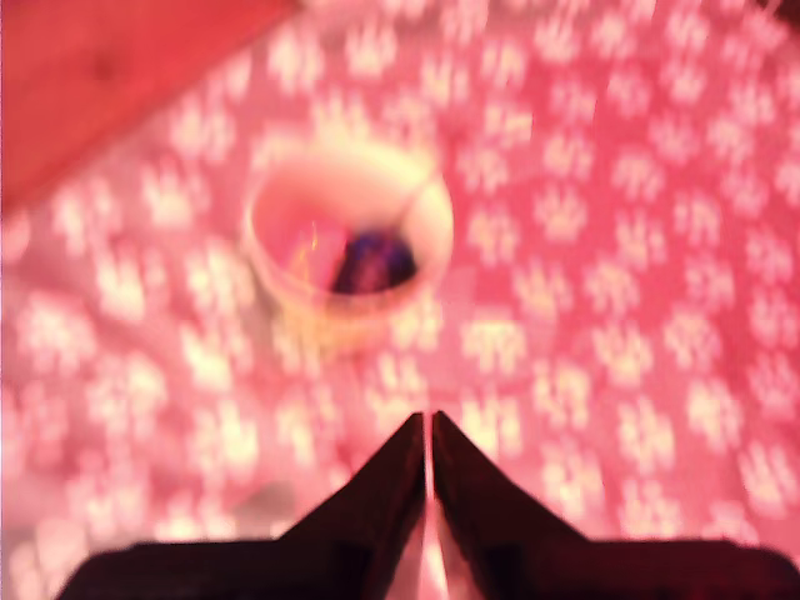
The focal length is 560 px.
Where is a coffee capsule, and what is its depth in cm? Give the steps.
Position in the image: (371, 261)
Endpoints: (337, 270), (412, 250)
Size in pixels = sqrt((412 - 337)^2 + (270 - 250)^2) = 78 px
Real size ≈ 3.9 cm
Depth = focal length * real size / size in pixels = 560 * 3.9 / 78 = 28.0 cm
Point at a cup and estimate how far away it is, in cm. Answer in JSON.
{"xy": [345, 245], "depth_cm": 28.4}
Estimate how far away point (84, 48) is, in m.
0.32
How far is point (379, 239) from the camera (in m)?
0.27
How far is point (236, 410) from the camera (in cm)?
26.4
